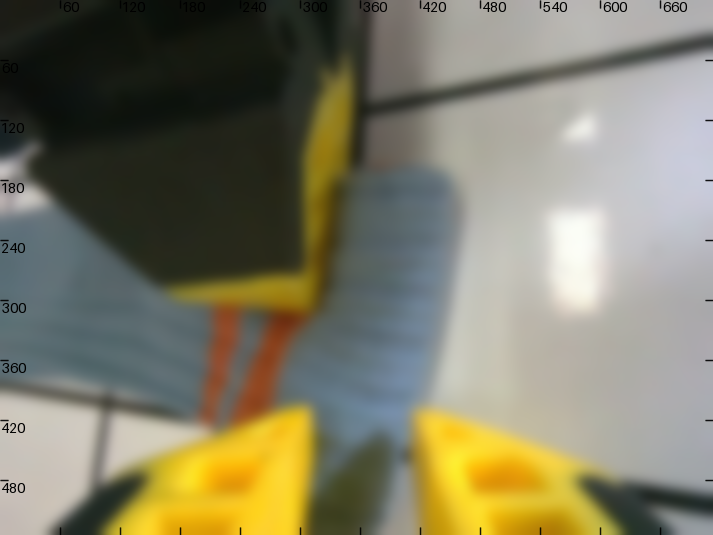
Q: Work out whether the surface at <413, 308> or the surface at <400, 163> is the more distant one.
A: the surface at <400, 163>
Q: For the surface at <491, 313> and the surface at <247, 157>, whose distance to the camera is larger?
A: the surface at <491, 313>
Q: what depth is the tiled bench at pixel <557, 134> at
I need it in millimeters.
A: around 112 mm
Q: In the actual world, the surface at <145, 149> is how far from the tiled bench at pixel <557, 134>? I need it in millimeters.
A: around 96 mm
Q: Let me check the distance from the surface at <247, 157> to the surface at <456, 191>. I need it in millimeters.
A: around 67 mm
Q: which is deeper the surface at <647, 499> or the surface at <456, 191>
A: the surface at <456, 191>
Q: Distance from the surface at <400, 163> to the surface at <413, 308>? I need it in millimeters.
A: around 51 mm
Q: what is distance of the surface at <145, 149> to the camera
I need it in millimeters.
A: around 74 mm
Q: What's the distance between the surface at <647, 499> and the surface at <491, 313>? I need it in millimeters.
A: around 49 mm
